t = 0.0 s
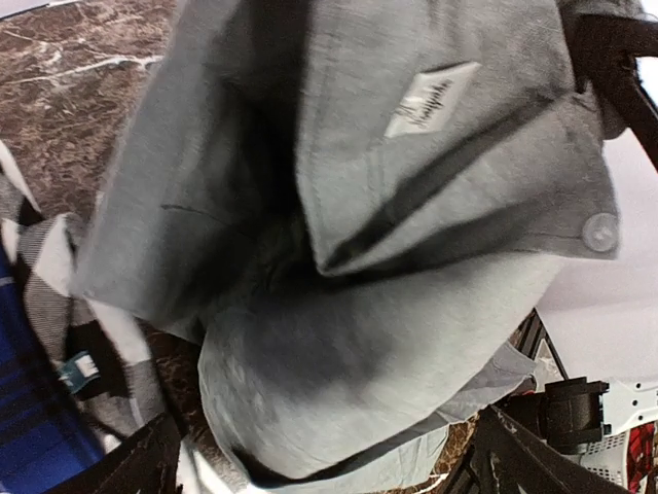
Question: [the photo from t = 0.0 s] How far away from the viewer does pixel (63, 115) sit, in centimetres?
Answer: 24.2

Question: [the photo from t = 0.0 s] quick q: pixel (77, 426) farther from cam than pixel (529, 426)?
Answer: No.

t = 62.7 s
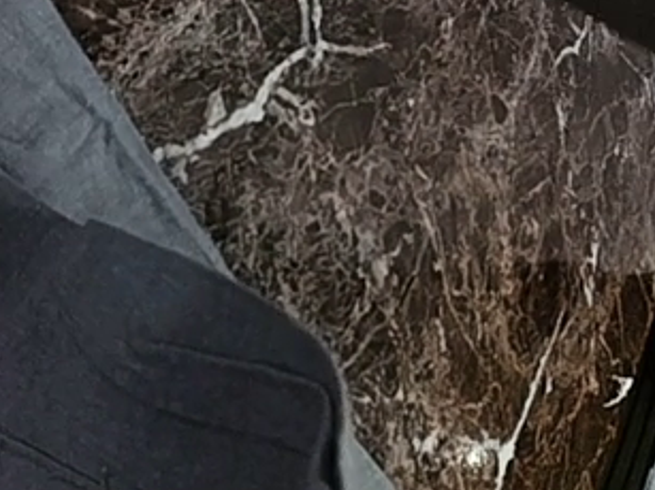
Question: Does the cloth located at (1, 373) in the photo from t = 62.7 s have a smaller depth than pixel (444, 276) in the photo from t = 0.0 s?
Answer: No.

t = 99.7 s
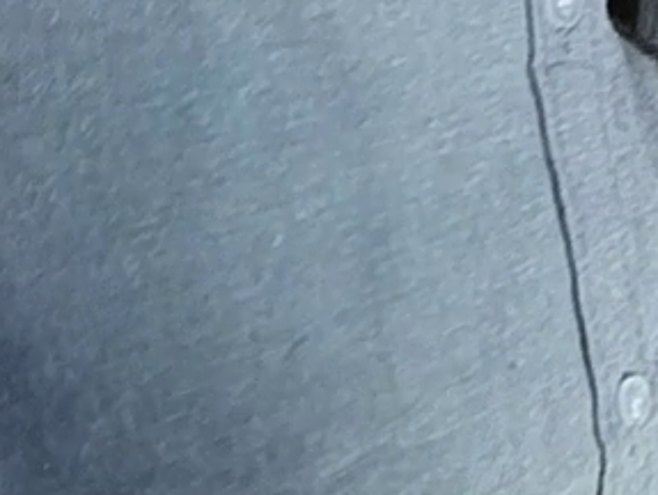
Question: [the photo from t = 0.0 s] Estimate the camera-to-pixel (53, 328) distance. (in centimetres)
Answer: 13.8

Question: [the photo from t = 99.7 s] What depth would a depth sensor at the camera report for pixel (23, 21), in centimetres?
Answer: 8.3

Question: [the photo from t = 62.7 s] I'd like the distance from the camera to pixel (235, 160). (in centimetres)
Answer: 24.1

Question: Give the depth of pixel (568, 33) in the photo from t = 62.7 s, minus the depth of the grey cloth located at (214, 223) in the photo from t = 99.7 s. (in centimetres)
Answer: 35.1

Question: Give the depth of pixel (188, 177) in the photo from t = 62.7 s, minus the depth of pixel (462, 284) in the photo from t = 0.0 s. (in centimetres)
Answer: 11.2

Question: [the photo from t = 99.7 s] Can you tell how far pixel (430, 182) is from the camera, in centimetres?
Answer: 12.6

